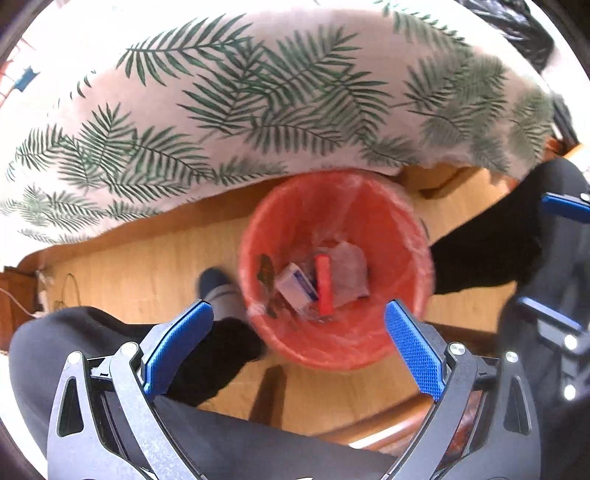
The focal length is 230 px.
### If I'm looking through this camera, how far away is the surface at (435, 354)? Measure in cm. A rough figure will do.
About 6 centimeters

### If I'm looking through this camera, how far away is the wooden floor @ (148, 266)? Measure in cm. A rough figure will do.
About 60 centimeters

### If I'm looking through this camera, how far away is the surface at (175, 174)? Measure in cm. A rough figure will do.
About 24 centimeters

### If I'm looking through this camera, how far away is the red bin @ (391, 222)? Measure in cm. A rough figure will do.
About 36 centimeters

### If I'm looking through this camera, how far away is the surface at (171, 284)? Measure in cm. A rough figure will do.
About 59 centimeters

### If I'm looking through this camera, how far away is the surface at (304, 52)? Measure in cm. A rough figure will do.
About 13 centimeters

